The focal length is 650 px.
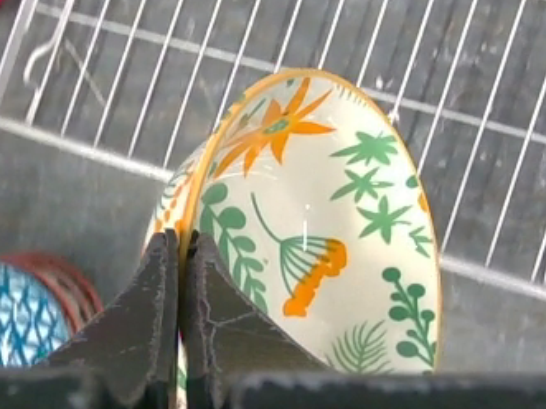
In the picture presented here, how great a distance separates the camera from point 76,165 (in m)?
0.481

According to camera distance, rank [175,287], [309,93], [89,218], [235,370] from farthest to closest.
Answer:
[89,218] > [309,93] > [175,287] > [235,370]

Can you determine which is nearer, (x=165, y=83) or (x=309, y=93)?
(x=309, y=93)

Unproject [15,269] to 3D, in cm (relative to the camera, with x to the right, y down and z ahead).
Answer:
(-15.6, 4.0, 37.6)

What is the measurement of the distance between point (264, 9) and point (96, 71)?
136 mm

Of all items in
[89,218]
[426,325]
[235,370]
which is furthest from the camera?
[89,218]

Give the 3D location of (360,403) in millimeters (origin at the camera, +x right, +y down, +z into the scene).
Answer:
(4, 10, 35)

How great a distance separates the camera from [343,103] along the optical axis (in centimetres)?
20.1

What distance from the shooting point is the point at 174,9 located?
477 millimetres

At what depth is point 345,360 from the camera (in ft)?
0.698

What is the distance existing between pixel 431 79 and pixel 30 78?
30.1cm

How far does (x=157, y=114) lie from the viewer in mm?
475

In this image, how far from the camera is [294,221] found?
0.209 meters

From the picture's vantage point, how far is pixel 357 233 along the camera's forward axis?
0.220 m

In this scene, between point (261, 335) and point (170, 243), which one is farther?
point (170, 243)

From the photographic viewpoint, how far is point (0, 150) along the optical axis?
488 millimetres

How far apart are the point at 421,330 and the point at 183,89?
1.007 feet

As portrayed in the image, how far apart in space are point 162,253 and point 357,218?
106 mm

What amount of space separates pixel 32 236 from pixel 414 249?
0.348 metres

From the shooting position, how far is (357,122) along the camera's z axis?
0.680 feet

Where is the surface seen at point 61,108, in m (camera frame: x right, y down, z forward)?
(-0.164, -0.075, 0.484)

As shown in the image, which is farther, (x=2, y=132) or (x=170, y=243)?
(x=2, y=132)

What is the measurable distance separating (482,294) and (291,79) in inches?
12.14
